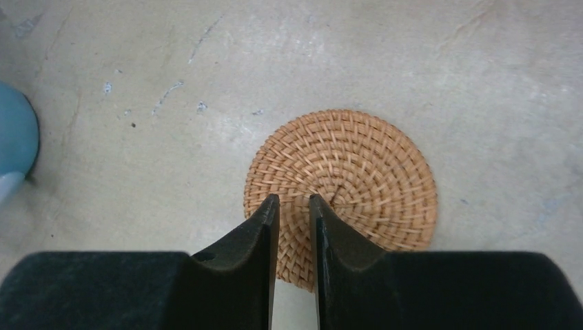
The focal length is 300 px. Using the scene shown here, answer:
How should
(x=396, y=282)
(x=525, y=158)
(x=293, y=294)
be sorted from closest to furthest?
(x=396, y=282), (x=525, y=158), (x=293, y=294)

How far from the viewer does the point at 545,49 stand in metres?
0.14

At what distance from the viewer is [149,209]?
0.615ft

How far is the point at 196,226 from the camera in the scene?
179 mm

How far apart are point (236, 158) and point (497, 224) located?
0.451ft

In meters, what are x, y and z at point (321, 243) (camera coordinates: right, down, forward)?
(0.010, 0.026, 0.100)

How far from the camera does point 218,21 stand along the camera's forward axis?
178mm

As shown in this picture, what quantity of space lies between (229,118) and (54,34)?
148mm

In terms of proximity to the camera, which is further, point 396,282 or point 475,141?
point 475,141

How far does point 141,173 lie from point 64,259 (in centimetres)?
16.9

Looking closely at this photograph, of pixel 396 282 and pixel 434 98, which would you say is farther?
pixel 434 98

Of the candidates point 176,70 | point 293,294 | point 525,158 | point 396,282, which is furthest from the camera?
point 176,70

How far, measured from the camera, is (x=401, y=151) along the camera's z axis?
0.15 metres

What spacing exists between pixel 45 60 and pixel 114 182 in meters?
0.10

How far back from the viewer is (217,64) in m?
0.18

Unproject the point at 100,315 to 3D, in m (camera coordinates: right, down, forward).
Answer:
(-0.020, 0.016, 0.031)

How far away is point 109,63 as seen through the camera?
0.20 m

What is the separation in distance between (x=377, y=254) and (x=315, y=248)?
0.168ft

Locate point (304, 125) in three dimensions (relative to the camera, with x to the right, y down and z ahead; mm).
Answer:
(7, -21, 161)

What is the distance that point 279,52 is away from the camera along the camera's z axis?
0.17 metres

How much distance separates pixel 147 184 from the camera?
188 millimetres

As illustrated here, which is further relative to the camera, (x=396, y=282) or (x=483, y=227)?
(x=483, y=227)

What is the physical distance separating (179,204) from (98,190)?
62mm
